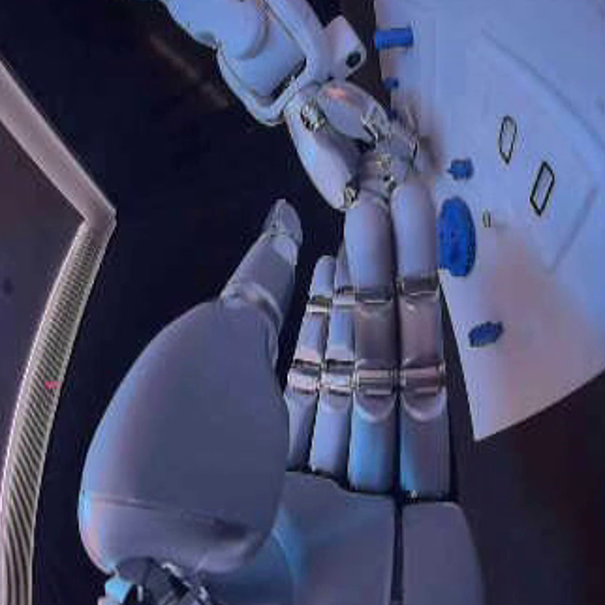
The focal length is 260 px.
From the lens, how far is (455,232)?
0.216 metres

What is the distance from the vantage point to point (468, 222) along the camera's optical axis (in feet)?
0.655

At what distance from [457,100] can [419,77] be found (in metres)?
0.068

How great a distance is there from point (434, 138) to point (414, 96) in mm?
49

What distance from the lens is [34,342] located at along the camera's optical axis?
829mm

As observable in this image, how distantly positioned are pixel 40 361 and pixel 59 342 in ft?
0.483

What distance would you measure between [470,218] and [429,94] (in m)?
0.107

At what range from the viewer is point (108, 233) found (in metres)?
1.332

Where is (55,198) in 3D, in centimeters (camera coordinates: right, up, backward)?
(-135.2, 51.0, -93.3)

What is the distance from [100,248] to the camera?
1.276m

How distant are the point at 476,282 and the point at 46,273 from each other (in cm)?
168.8

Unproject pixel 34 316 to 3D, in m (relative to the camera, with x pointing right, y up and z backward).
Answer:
(-1.388, -0.034, -0.838)

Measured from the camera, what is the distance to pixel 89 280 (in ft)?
3.933

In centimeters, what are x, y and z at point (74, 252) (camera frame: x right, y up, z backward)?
(-132.4, 26.4, -108.5)

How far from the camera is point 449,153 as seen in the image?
8.20 inches

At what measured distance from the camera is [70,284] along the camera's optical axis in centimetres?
106.7

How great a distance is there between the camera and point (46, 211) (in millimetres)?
883

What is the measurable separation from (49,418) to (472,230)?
1759 mm
